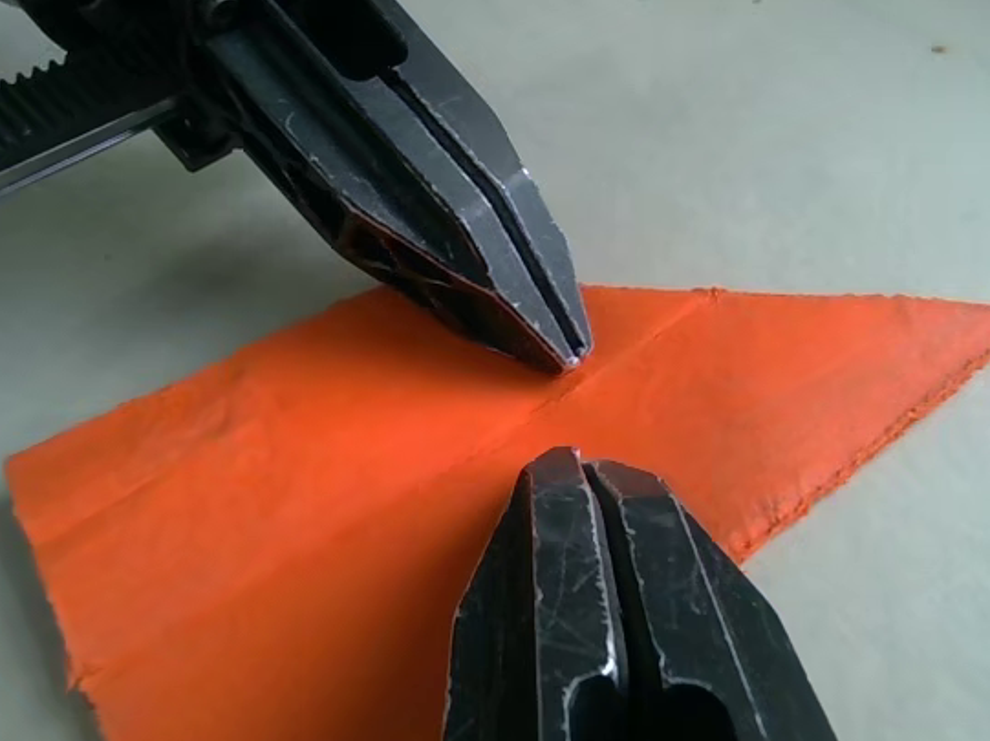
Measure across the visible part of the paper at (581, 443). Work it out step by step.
Actual span ~ 13.8 cm
Endpoints: (76, 681), (891, 298)
Span in the image = sqrt((891 - 76)**2 + (681 - 298)**2) = 901 px
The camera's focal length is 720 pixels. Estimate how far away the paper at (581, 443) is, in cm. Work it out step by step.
Depth = focal length * actual span / span in the image = 720 * 13.8 / 901 = 11.0 cm
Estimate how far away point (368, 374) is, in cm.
12.0
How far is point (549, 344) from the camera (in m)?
0.111
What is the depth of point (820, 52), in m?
0.178
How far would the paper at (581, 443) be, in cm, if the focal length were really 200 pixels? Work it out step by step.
Depth = focal length * actual span / span in the image = 200 * 13.8 / 901 = 3.1 cm
